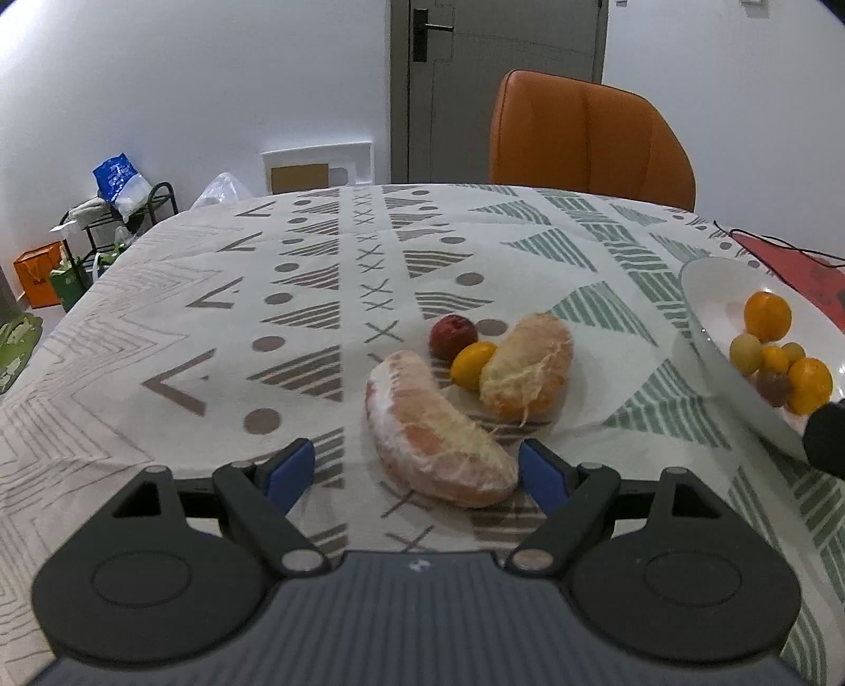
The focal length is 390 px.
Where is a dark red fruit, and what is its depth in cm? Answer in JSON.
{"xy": [452, 336], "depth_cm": 19.8}
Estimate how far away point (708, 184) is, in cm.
85.0
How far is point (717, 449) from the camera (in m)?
0.157
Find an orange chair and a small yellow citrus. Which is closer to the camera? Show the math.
Orange chair: pixel (587, 137), depth ≈ 62.9 cm
Small yellow citrus: pixel (472, 363), depth ≈ 18.0 cm
Compare the depths: 18.0 < 62.9
Closer to the camera: small yellow citrus
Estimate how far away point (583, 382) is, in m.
0.193
